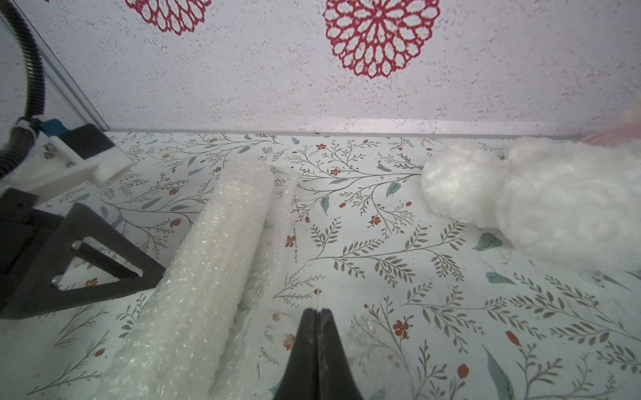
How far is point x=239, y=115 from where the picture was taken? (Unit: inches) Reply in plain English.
The depth of point x=239, y=115 is 20.1 in.
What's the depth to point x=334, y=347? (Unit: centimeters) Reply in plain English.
Relative to the camera, point x=334, y=347 sits at a depth of 7.2 cm.
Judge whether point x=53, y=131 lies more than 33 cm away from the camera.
nope
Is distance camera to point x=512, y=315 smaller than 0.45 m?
yep
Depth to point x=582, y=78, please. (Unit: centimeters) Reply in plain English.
Measured from the camera, point x=582, y=78 is 33.2 cm away.
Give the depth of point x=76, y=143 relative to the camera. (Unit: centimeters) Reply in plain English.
Point x=76, y=143 is at a depth of 18.4 cm.
